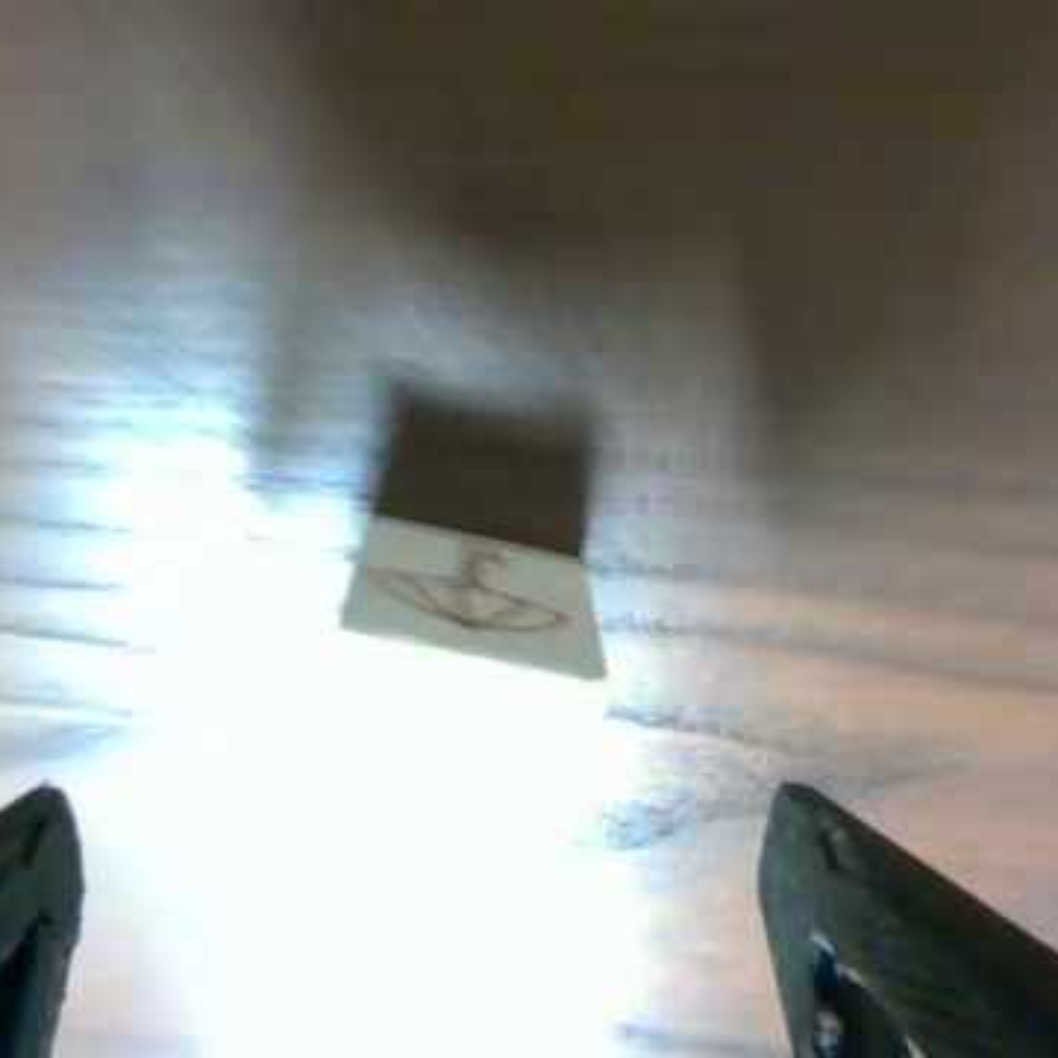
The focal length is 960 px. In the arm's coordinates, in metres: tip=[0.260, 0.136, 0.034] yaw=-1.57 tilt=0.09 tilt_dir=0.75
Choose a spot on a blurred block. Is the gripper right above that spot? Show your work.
Blurred block: pixel (474, 592)
Spot straight below the gripper: (427, 644)
Error right in the image ≈ 0.007 m
Error up in the image ≈ 0.014 m
Image right, in the arm's axes = (cos(yaw), sin(yaw)) = (cos(-1.57), sin(-1.57)) = (0.001, -1.000)
Image up, in the arm's axes = (-sin(yaw), cos(yaw)) = (1.000, 0.001)
Move = error right × image right + error up × image up = 0.007 × (0.001, -1.000) + 0.014 × (1.000, 0.001) = (0.014, -0.007) m
Target = tip + move = (0.260, 0.136) + (0.014, -0.007) = (0.274, 0.129) m
Length of the move = √(0.014² + (-0.007)²) = 0.016 m
Lined up (within 0.02 m)? 0.016 < 0.02, so yes
